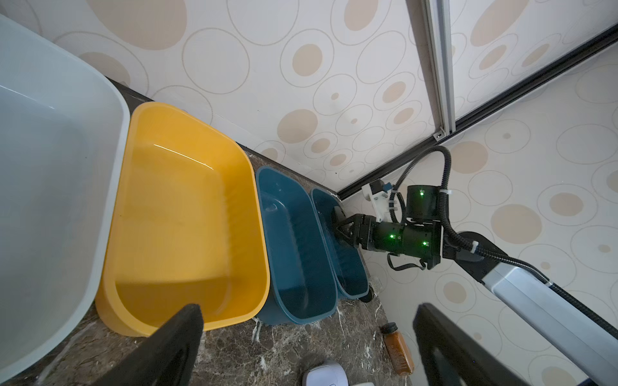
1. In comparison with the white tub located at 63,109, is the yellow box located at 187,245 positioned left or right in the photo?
right
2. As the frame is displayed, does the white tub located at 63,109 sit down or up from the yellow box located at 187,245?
up
